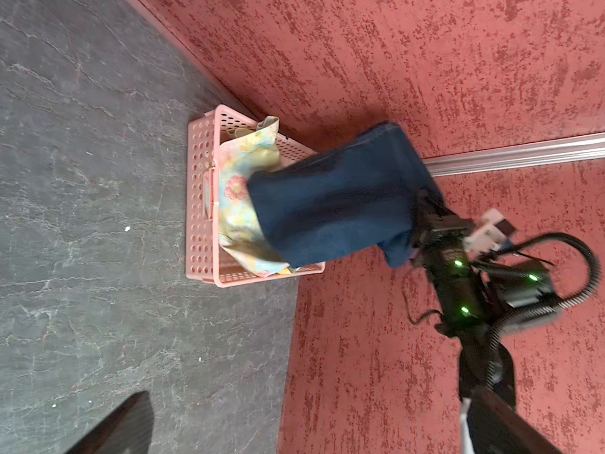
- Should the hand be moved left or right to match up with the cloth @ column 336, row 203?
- right
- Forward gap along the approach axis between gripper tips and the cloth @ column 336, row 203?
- 0.340 metres
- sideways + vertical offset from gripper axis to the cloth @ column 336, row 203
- right by 0.037 metres, down by 0.087 metres
